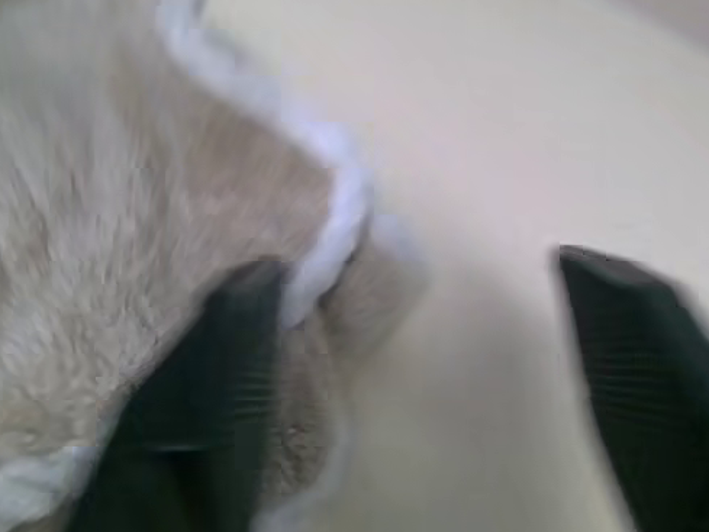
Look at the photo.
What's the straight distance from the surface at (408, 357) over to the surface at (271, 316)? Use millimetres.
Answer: 60 mm
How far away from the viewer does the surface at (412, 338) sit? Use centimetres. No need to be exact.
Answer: It's about 14 cm away.
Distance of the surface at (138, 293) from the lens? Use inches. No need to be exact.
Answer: I'd estimate 4 in.
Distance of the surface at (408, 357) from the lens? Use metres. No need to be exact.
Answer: The camera is 0.14 m from the surface at (408, 357).
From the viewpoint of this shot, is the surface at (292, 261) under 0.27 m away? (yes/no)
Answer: yes
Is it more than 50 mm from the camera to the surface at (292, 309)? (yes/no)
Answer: yes
